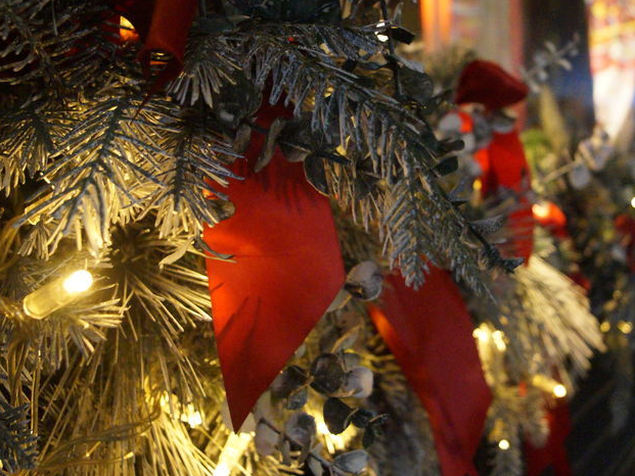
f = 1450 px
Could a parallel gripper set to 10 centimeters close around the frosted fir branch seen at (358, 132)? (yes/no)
Yes
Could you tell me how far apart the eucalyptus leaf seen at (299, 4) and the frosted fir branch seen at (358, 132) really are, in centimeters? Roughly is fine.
8 centimeters
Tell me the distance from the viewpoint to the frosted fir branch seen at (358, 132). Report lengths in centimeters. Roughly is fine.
73 centimeters
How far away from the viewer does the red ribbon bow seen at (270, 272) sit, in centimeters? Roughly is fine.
76 centimeters
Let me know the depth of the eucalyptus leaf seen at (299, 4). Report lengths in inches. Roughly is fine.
30 inches
